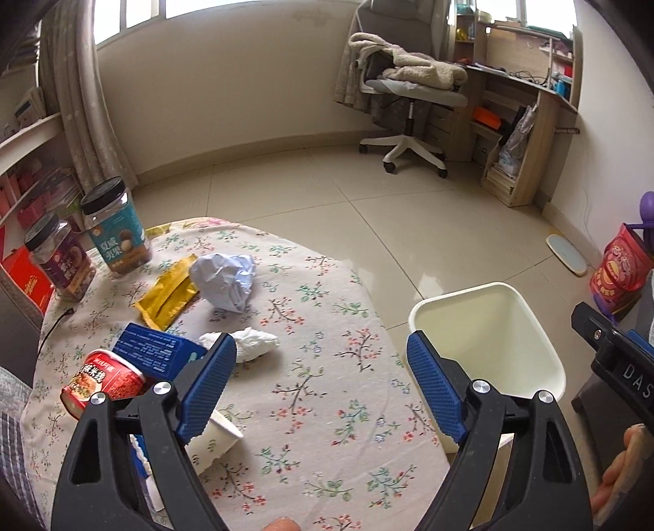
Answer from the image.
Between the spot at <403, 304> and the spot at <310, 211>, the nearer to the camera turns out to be the spot at <403, 304>.
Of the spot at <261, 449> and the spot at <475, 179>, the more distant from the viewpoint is the spot at <475, 179>.
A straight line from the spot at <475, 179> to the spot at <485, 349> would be 1286 millimeters long.
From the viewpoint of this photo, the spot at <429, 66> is 797 millimeters away.
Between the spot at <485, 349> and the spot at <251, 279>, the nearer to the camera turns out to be the spot at <251, 279>.
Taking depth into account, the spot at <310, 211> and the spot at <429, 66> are 915 millimeters apart.
